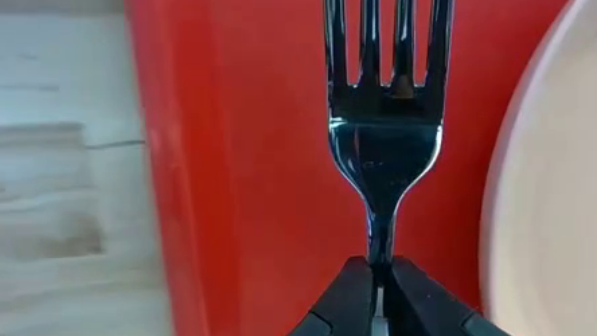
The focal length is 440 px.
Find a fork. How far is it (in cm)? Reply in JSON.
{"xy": [385, 122], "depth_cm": 9.4}
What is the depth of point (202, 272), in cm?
14.5
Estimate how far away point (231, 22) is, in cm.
14.0
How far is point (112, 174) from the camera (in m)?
0.14
